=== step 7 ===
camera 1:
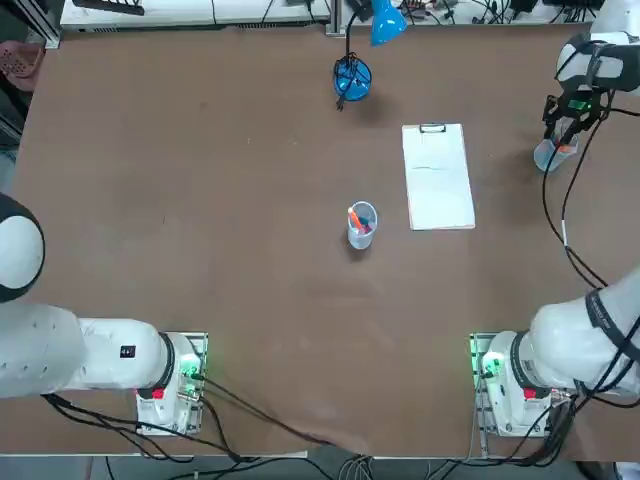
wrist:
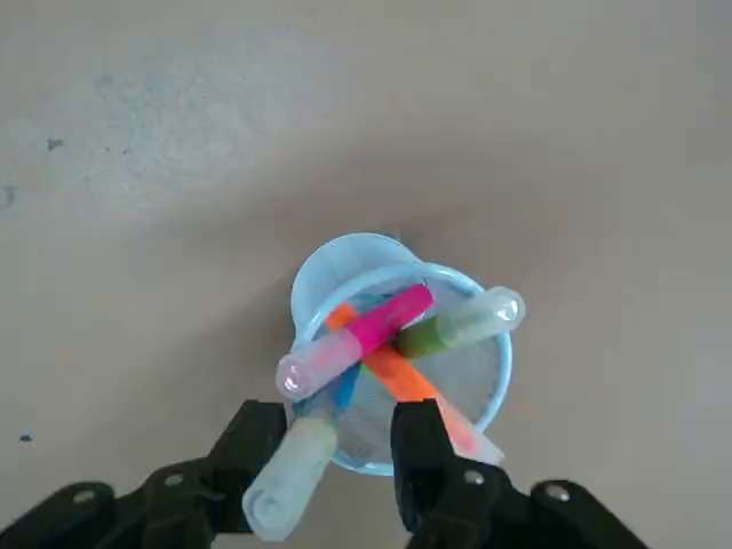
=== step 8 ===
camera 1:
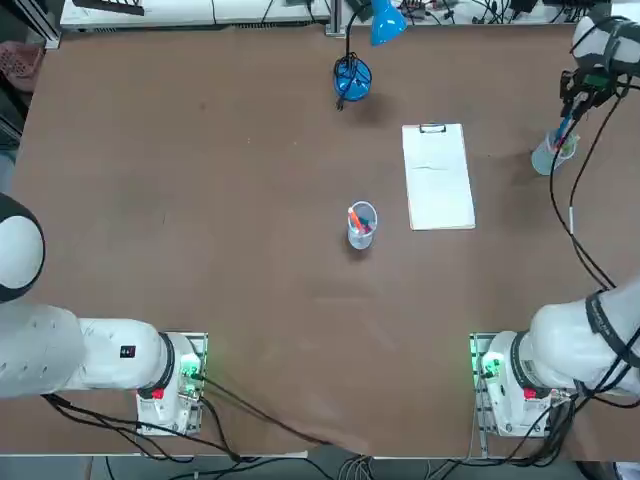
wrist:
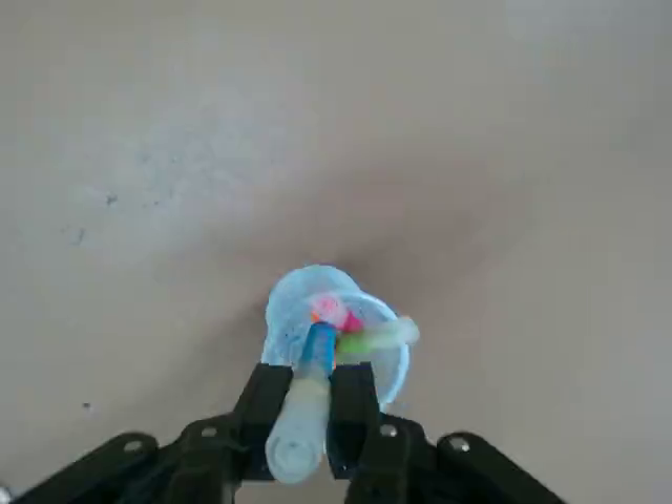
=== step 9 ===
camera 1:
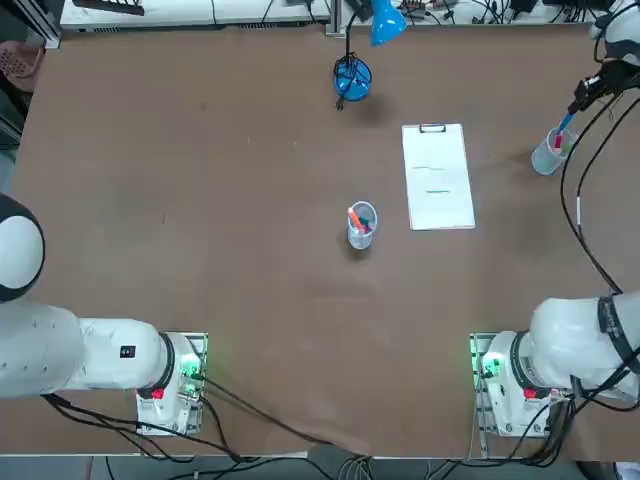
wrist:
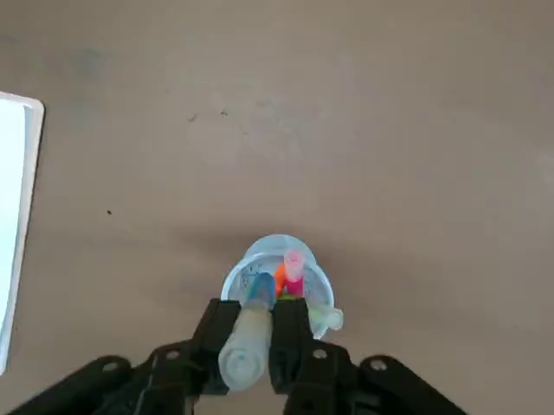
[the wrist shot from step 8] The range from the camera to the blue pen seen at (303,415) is 111 mm.
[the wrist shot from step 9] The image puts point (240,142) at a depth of 346 mm.
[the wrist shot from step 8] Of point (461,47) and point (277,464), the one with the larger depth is point (461,47).
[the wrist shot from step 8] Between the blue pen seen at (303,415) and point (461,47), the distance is 314 mm.
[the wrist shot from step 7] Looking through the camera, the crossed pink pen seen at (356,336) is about 174 mm away.
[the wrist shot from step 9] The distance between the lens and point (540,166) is 345 mm.
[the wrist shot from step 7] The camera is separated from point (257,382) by 261 mm.
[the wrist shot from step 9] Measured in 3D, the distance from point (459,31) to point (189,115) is 285 mm.
